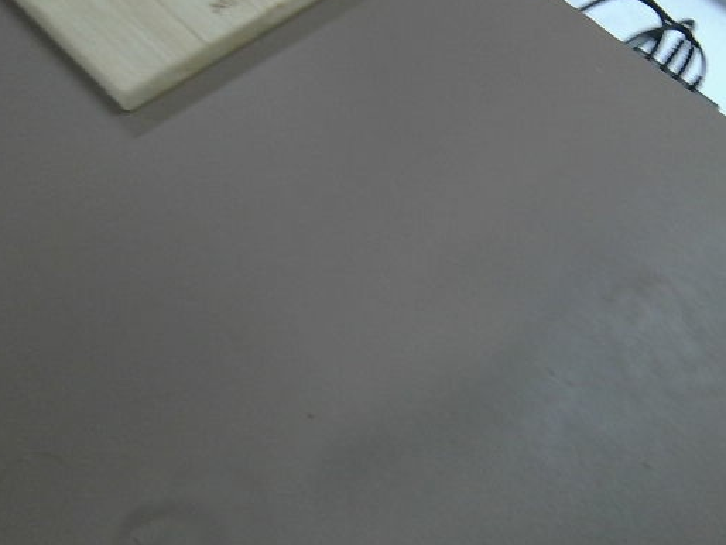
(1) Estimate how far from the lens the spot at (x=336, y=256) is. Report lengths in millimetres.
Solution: approx. 376 mm
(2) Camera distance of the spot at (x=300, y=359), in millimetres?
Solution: approx. 346 mm
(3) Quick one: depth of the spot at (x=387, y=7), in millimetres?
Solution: approx. 467 mm
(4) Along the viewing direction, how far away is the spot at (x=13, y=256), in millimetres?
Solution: approx. 366 mm
